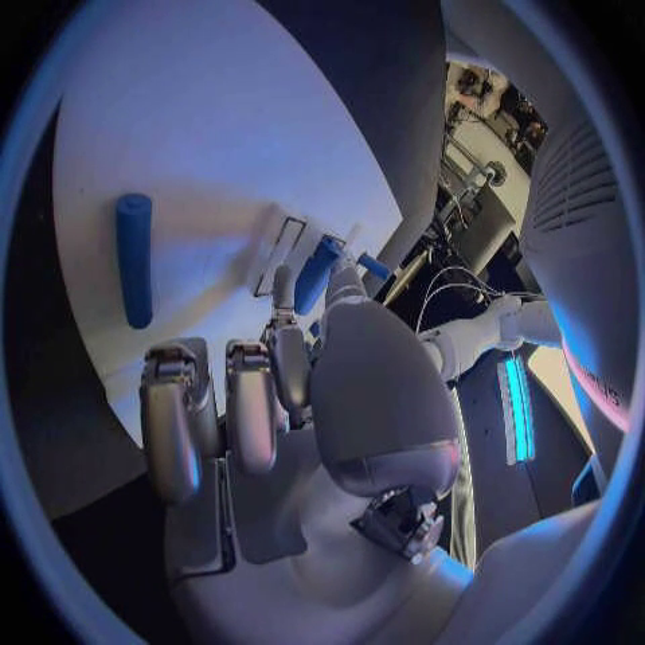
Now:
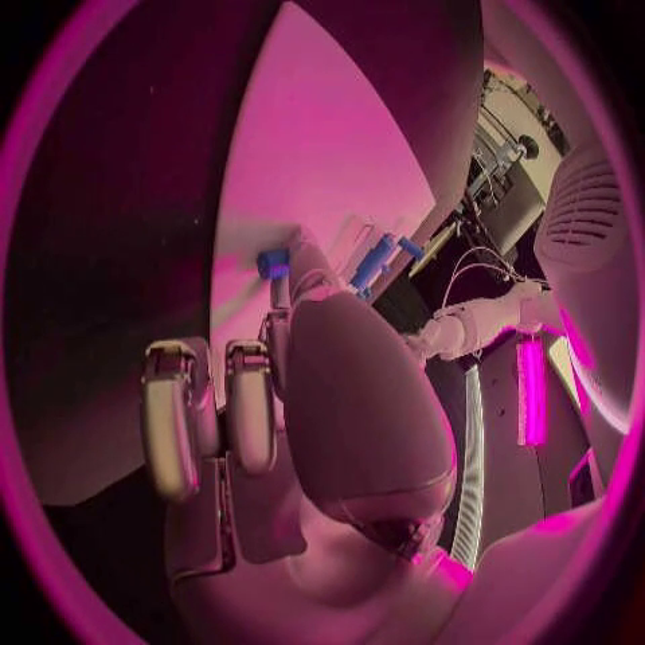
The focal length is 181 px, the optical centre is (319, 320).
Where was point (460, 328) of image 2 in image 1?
[437, 353]
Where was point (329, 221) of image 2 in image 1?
[232, 210]
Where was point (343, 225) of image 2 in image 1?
[259, 220]
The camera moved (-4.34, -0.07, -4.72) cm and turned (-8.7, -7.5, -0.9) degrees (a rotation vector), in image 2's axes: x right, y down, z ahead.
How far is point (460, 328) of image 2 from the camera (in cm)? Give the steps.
In image 1: (437, 353)
Lens distortion: too large to triangulate
Estimated depth ≈ 35.7 cm
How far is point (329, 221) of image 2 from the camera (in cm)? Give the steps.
In image 1: (232, 210)
Lens distortion: too large to triangulate
Estimated depth ≈ 12.9 cm
